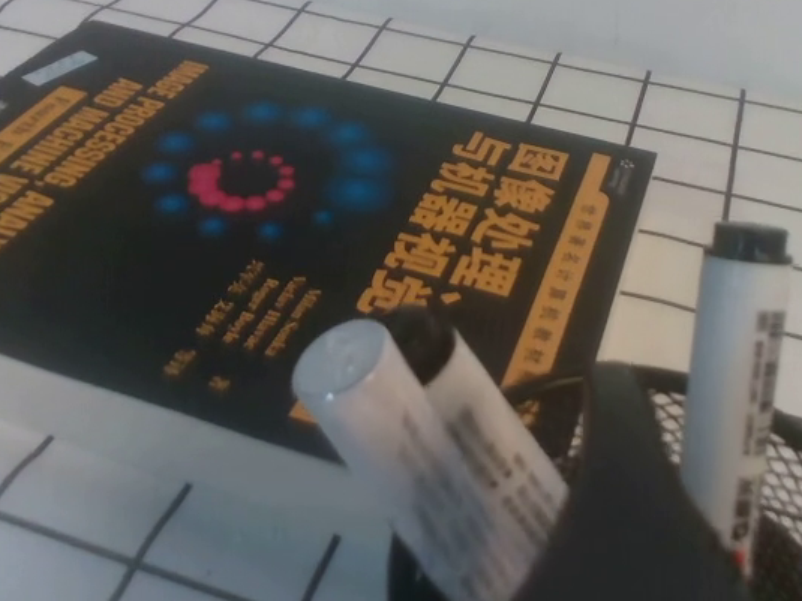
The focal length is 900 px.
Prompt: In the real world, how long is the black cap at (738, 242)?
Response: 1.2 cm

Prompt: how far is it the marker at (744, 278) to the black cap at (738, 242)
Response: 0.7 cm

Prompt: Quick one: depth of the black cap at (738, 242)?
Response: 16.0 cm

